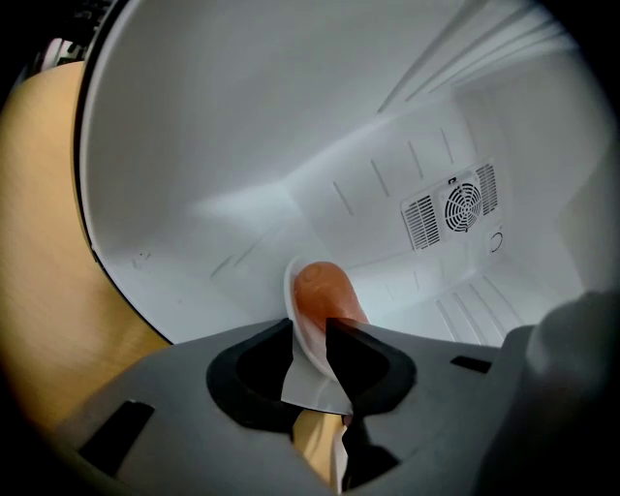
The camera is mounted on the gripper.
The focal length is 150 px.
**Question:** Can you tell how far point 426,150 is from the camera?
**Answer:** 5.9 in from the camera.

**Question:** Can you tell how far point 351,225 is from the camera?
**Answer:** 8.7 in from the camera.

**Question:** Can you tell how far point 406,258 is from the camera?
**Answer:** 9.3 in from the camera.

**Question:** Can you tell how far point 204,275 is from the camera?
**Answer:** 2.9 in from the camera.

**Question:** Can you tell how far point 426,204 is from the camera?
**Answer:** 7.3 in from the camera.

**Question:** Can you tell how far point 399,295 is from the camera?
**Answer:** 10.9 in from the camera.

